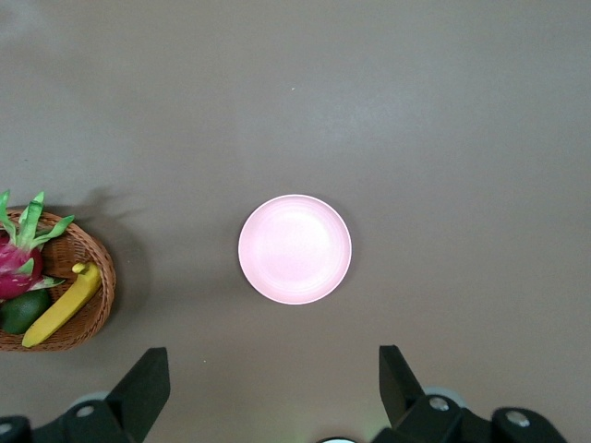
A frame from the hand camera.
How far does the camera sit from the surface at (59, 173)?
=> 62.5 centimeters from the camera.
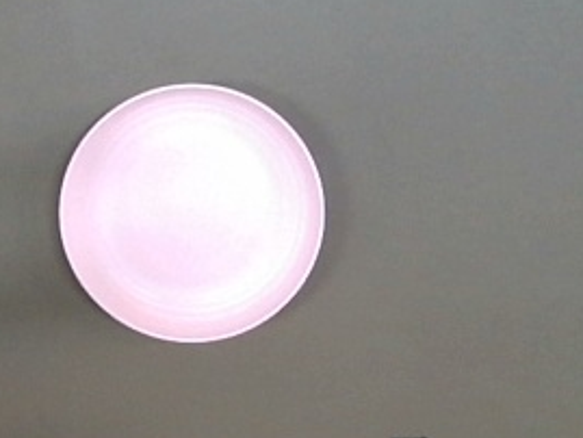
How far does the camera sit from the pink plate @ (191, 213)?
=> 63.6 centimeters from the camera.
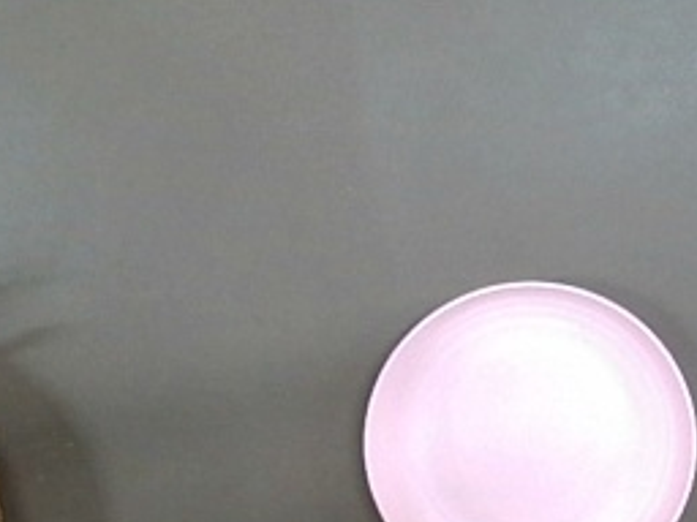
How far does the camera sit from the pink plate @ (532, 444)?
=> 62.1 centimeters from the camera.
